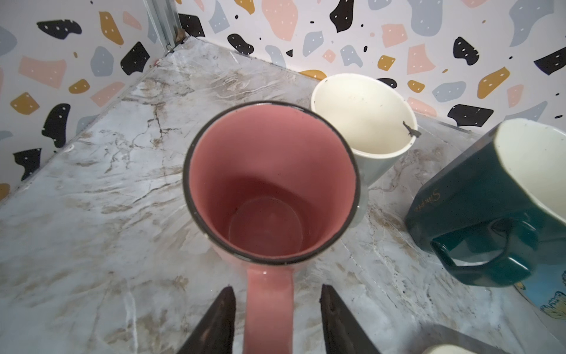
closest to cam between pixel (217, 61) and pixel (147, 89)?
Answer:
Pixel (147, 89).
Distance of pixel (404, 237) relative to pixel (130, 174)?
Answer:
30.5 centimetres.
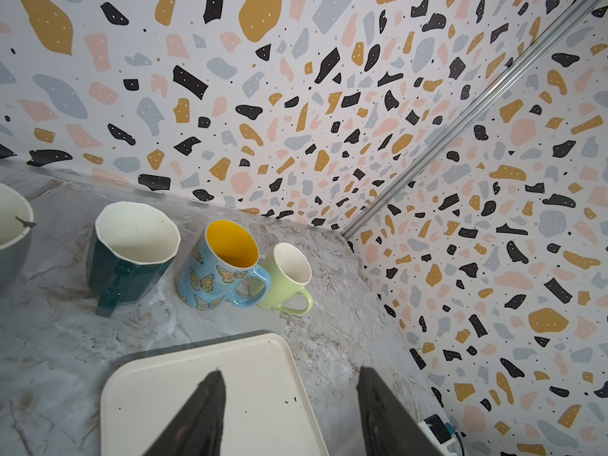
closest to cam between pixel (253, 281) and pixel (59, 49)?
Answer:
Pixel (59, 49).
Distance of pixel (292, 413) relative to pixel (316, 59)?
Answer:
54.9 centimetres.
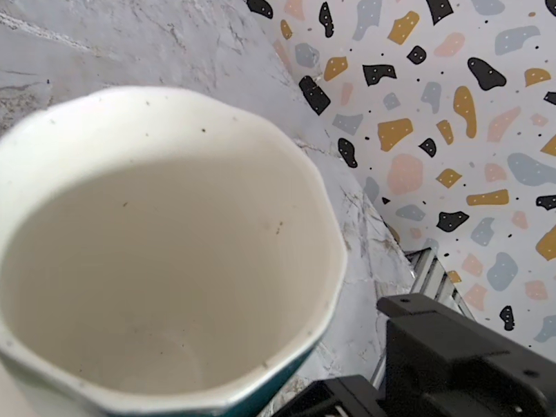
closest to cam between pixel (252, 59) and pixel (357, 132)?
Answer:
Pixel (252, 59).
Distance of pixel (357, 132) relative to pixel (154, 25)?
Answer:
36.6 centimetres.
